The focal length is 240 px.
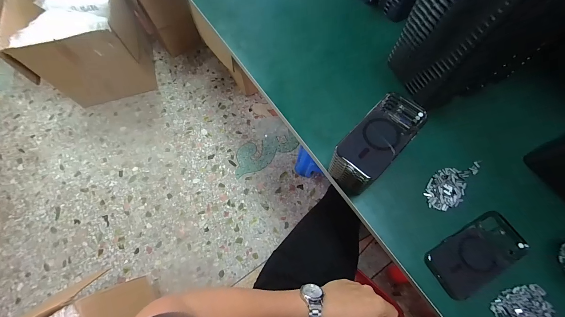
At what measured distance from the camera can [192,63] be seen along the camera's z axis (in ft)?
4.970

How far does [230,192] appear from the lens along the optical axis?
1.216m

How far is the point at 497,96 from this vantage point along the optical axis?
23.15 inches

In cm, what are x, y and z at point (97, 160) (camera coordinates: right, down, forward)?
(-100.3, 0.9, 132.1)

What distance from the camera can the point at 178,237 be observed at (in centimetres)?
114.4

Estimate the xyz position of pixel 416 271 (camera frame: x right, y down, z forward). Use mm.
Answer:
(210, 178, 384)

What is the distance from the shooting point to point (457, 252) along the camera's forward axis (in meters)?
0.390

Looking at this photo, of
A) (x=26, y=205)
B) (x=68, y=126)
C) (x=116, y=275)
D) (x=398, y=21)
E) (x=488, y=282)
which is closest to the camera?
(x=488, y=282)

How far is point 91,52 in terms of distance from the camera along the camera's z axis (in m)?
1.180

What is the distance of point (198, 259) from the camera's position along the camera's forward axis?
1.095m

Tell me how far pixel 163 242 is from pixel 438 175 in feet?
3.755

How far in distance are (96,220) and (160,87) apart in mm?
798

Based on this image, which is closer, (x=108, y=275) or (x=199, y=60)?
(x=108, y=275)

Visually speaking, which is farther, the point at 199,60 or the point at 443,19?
the point at 199,60

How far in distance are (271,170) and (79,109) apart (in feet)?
4.016

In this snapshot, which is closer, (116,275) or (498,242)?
(498,242)

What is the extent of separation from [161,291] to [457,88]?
4.175 ft

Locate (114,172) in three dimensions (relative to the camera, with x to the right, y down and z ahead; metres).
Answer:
(-0.880, 0.075, 1.278)

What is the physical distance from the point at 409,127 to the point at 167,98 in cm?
140.8

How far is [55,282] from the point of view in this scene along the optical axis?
1097 mm

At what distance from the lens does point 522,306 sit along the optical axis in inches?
14.26

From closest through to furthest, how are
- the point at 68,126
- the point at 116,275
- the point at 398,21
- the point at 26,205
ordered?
the point at 398,21 → the point at 116,275 → the point at 26,205 → the point at 68,126

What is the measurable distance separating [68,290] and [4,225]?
857 millimetres
